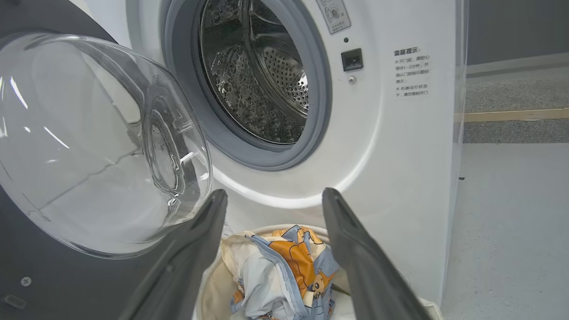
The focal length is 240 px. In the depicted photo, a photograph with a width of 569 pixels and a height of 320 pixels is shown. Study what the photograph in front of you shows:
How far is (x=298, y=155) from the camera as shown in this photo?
40.9 centimetres

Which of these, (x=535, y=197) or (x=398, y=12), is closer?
(x=398, y=12)

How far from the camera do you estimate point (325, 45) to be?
0.28 m

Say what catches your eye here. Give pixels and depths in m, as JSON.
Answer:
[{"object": "icon sticker", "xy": [332, 9], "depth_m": 0.257}, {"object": "drum", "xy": [257, 75], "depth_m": 0.729}]

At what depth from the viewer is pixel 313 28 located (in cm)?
27.8

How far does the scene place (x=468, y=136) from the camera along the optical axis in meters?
0.81

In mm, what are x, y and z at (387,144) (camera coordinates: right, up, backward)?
(125, 19, -293)

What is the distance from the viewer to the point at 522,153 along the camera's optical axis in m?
0.73

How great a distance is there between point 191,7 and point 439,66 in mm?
383

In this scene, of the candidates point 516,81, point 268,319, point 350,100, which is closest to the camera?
point 350,100

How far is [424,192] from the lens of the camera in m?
0.30

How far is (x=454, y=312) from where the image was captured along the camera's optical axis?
17.36 inches

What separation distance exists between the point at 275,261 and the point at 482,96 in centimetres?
91.5

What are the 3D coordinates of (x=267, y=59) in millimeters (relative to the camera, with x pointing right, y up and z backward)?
(-50, 298, -702)

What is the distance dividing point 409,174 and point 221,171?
0.41 meters

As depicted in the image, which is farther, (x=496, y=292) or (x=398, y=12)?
(x=496, y=292)

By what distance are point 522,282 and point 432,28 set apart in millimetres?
538

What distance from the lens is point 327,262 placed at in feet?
1.27
